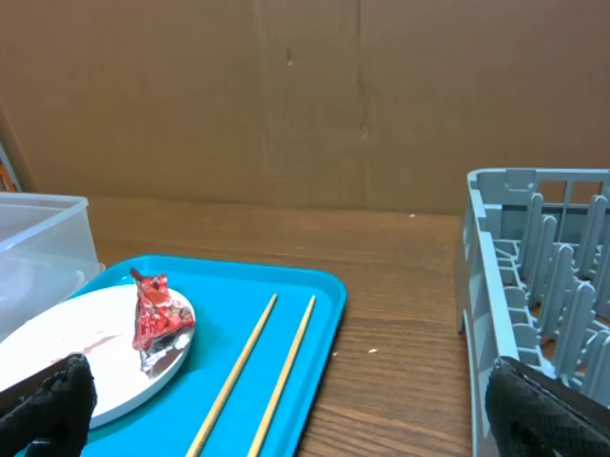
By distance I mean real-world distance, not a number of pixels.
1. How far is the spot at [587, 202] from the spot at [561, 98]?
0.131 m
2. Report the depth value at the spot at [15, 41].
0.725 m
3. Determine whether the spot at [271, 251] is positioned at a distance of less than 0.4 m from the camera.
no
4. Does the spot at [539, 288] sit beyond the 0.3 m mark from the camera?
yes
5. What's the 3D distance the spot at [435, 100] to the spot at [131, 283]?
0.444 m
